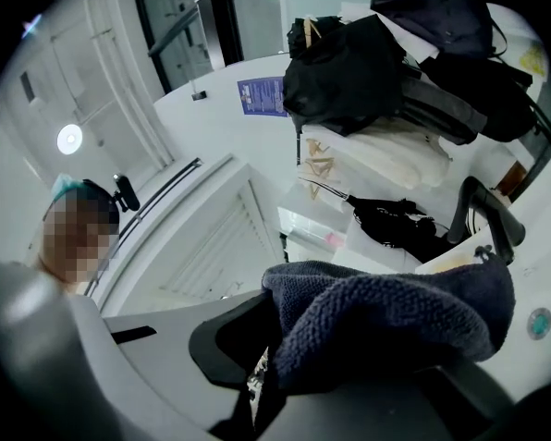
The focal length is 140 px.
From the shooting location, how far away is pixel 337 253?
1.096m

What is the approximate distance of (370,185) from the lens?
37.09 inches

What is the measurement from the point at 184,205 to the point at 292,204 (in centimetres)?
116.8

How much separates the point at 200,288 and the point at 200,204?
5.382 feet

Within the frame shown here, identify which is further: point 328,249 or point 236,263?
point 236,263

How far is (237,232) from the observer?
8.257 ft

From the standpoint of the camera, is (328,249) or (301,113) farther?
(328,249)

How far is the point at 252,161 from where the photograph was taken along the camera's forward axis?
61.01 inches

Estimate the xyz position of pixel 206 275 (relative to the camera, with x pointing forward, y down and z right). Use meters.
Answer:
(2.184, 0.932, -1.185)

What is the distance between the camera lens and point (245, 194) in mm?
2111

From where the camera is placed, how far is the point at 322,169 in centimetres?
91.3

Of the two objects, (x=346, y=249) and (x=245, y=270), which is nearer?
(x=346, y=249)

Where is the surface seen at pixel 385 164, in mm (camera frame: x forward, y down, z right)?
(442, -225, 434)

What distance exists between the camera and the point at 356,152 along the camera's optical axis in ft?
1.650

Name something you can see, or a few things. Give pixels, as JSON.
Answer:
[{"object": "dark blue cloth", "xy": [385, 319]}]

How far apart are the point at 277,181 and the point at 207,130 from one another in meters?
1.156

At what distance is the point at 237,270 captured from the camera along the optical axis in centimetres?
294.5

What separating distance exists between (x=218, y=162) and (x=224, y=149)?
222 millimetres
